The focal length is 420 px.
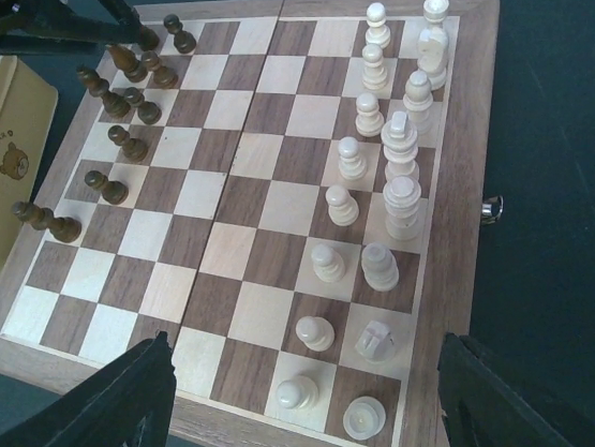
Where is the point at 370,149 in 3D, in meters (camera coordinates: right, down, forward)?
(0.041, -0.042, 0.238)

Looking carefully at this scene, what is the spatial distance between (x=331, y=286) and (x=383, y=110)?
10.8cm

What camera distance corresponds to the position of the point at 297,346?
0.209 m

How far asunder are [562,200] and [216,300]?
19.5 cm

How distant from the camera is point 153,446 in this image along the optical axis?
0.275ft

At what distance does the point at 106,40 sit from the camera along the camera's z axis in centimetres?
24.4

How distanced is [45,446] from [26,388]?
0.866 ft

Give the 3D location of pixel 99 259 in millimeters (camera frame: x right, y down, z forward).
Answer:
(-122, 22, 257)

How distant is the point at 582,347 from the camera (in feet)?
0.655

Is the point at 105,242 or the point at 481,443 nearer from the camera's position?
the point at 481,443

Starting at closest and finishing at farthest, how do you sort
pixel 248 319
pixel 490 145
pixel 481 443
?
pixel 481 443 < pixel 248 319 < pixel 490 145

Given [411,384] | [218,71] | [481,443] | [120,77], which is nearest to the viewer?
[481,443]

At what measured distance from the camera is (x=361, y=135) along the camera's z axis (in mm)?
242

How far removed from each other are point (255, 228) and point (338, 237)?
47 millimetres

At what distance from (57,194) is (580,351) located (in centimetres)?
32.2

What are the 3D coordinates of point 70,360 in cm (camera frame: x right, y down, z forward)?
(-12.9, 7.8, 23.7)

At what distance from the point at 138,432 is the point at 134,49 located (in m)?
0.310

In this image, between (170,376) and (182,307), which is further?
(182,307)

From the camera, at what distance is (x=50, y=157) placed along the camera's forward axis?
0.337 meters

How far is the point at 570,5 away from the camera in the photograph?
26.8 cm

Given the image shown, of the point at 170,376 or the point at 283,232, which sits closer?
the point at 170,376

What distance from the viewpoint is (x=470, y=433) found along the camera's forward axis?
8.2 centimetres

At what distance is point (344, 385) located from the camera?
19.8 centimetres
